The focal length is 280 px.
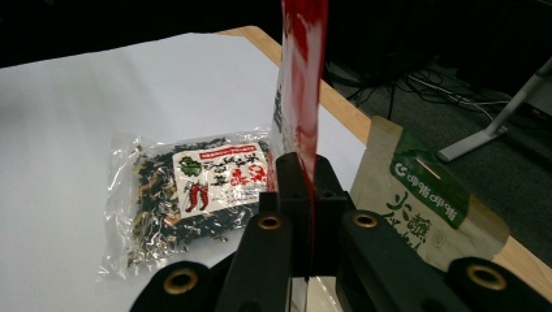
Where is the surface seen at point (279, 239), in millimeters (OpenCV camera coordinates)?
(1, 19, 66)

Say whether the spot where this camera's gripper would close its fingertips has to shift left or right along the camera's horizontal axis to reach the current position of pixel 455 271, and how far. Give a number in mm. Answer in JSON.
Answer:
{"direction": "right", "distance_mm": 27}

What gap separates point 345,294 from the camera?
0.07 m

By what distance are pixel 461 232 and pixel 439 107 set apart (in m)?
1.75

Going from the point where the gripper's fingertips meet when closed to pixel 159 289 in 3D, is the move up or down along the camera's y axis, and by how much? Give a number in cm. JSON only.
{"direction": "down", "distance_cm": 1.7}

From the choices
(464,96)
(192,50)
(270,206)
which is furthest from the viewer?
(464,96)

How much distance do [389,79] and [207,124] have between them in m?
1.57

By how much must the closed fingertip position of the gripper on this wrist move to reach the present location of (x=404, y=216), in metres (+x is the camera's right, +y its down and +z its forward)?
(0.104, 0.044, 0.135)

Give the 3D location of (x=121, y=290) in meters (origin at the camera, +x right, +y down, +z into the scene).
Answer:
(-0.158, 0.137, 0.288)

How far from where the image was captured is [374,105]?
5.395ft

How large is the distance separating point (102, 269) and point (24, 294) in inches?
2.75

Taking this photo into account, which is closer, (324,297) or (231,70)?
(324,297)

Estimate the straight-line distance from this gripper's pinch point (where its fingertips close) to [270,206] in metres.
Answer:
0.03

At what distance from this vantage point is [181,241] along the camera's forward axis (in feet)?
1.01

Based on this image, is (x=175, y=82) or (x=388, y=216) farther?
(x=175, y=82)

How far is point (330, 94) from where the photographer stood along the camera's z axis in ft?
1.85

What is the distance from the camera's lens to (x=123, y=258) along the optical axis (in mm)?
301

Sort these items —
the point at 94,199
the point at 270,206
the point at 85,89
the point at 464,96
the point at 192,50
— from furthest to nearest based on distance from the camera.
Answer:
the point at 464,96 → the point at 192,50 → the point at 85,89 → the point at 94,199 → the point at 270,206

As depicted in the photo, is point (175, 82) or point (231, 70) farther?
point (231, 70)

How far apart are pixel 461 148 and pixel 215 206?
1.48 meters

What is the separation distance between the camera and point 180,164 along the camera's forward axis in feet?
1.19

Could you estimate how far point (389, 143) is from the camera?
243 millimetres

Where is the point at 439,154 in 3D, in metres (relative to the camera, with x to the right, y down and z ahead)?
(0.817, -0.015, 1.399)

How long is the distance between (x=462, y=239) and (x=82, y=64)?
2.150 feet

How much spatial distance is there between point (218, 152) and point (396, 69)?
64.30 inches

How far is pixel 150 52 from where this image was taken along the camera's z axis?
586mm

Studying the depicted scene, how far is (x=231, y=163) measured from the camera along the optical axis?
378 millimetres
